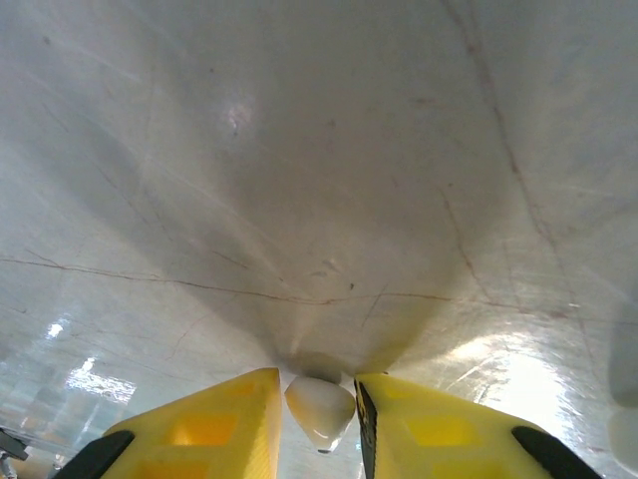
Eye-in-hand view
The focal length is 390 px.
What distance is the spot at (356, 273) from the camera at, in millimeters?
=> 63 millimeters.
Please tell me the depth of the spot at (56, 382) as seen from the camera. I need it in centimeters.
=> 15.9 centimeters.
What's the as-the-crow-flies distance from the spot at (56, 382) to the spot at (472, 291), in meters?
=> 0.171 meters.
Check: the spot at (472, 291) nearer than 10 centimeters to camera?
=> Yep.
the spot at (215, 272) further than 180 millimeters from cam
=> Nope.
